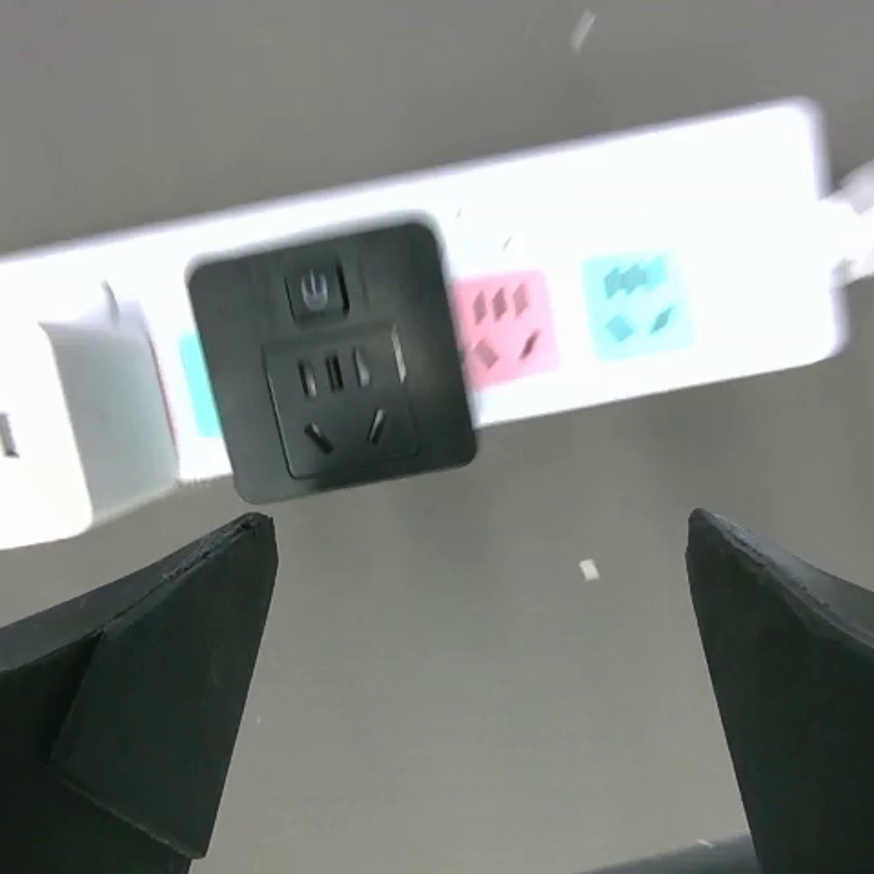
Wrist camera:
> Which way across the photo must the white power strip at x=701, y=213 be dragged so that it reaches the black adapter cube at x=328, y=337? Answer right or left.
left
> Compared with 5in, is the black adapter cube at x=328, y=337 wider?
No
